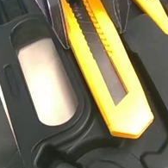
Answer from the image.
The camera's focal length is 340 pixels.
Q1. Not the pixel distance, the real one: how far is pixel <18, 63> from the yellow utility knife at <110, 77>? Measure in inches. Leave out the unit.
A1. 2.5

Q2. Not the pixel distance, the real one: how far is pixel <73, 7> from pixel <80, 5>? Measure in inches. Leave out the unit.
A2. 0.2

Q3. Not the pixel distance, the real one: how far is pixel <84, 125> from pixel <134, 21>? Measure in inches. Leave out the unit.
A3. 3.1

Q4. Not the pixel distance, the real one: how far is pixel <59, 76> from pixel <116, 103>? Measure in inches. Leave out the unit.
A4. 2.3

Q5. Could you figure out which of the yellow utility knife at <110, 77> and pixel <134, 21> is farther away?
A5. pixel <134, 21>

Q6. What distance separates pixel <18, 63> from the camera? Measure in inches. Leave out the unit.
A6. 8.6

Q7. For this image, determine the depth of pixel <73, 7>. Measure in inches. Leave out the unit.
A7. 8.4

